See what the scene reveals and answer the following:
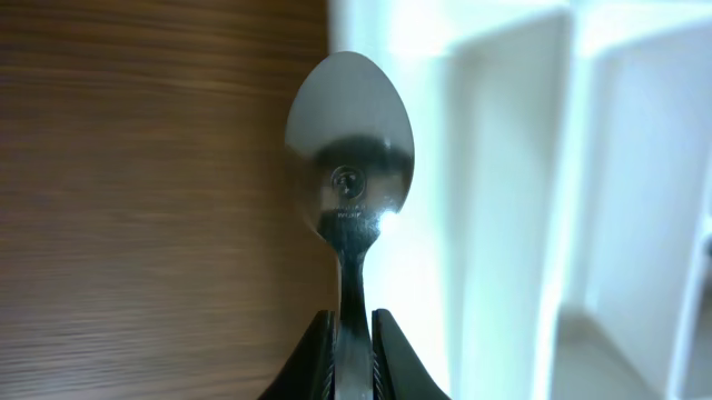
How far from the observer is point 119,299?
17.2 centimetres

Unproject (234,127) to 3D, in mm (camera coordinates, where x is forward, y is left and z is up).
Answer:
(171, 58, 35)

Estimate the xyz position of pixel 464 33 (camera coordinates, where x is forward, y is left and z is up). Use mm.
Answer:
(169, -51, 79)

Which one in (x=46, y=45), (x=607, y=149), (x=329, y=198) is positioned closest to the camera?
(x=329, y=198)

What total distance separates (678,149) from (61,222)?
0.29m

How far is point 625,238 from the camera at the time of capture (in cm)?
19.9

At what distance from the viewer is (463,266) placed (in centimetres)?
20.3

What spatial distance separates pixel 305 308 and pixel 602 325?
0.18 meters

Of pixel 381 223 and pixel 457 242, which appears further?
pixel 457 242

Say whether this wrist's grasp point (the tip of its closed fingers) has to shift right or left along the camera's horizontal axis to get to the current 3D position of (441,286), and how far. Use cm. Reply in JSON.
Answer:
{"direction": "right", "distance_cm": 4.9}

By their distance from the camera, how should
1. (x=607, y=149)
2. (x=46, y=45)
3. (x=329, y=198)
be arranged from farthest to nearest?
(x=607, y=149), (x=46, y=45), (x=329, y=198)

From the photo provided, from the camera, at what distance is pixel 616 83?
193 millimetres

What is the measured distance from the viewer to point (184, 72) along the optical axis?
162 millimetres

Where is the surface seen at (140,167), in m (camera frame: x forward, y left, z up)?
(0.165, 0.099, 0.016)

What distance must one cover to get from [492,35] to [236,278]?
17.3 cm

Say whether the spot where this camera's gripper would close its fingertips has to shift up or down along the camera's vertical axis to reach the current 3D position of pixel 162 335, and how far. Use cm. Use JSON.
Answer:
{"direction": "down", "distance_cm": 3.4}

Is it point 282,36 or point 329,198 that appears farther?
point 282,36

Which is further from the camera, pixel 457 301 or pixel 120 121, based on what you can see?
pixel 457 301

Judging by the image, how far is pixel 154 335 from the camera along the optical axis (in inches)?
7.06

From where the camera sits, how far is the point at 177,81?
162 mm

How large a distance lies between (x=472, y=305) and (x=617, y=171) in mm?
110

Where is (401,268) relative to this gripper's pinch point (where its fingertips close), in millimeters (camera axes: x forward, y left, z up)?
(104, -25, -3)

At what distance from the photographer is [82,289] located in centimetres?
16.8

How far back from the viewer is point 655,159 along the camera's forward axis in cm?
18.3

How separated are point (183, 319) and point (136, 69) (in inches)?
4.75

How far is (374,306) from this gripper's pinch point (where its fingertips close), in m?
0.11

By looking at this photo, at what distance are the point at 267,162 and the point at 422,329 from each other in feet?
0.42
